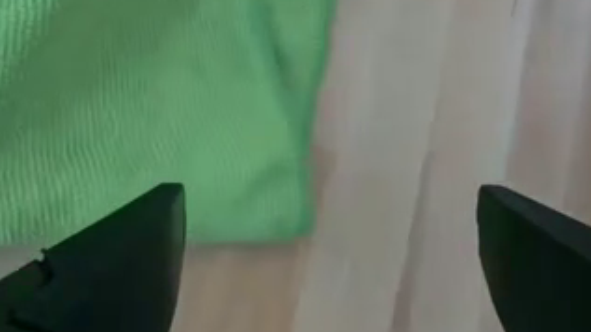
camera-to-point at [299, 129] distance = 22.3 centimeters.
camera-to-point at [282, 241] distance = 22.0 centimeters.
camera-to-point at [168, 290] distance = 9.7 centimeters.
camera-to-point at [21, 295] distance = 6.6 centimeters.
